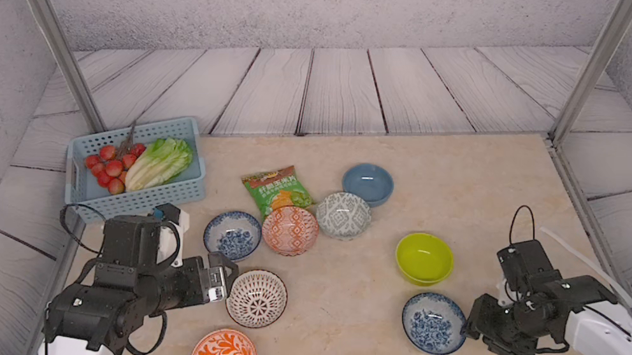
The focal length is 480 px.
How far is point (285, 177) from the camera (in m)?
1.10
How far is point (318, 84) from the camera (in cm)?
115.3
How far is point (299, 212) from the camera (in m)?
1.02
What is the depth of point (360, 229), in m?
1.04
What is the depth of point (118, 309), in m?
0.50
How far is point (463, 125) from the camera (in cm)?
125.4
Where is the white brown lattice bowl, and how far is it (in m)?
(257, 299), 0.930 m
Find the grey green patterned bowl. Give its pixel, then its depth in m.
(343, 215), 1.063 m
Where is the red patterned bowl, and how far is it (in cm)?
(288, 229), 103.7 cm
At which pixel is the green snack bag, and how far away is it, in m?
(281, 187), 1.077 m
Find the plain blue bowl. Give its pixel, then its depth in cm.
(373, 183), 110.2 cm
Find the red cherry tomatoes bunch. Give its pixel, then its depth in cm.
(109, 167), 111.7 cm
